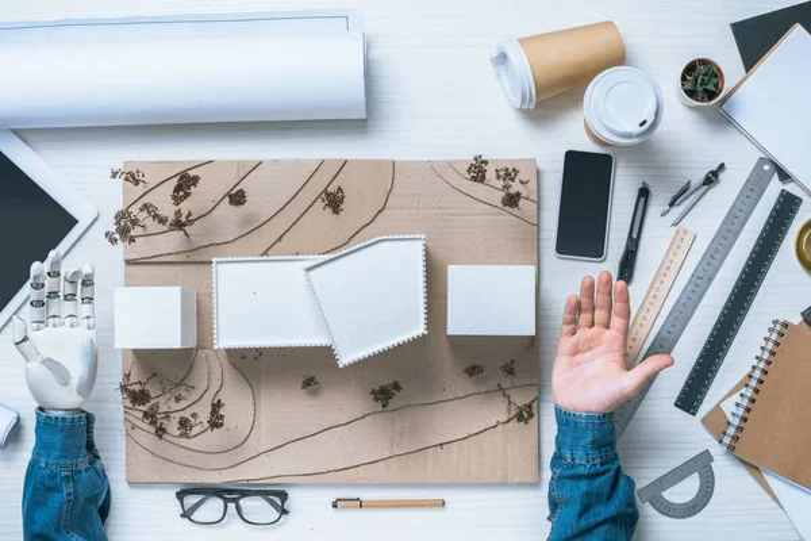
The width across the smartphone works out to 6 cm.
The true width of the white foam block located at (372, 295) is 15 cm.
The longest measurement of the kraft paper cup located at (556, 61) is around 16 cm.
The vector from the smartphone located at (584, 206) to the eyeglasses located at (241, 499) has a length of 57 cm.
